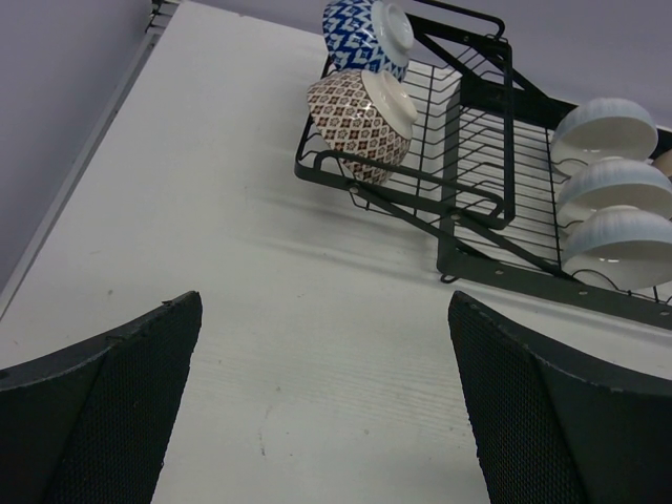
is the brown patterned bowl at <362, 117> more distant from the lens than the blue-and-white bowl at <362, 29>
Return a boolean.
False

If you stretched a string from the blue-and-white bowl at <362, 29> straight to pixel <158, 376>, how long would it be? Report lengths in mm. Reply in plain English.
Measured in 3D, the distance from the blue-and-white bowl at <362, 29> to pixel <158, 376> is 399 mm.

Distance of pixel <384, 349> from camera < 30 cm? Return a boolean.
False

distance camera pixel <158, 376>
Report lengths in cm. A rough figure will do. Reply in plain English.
From the lens, pixel <158, 376> is about 11 cm away.

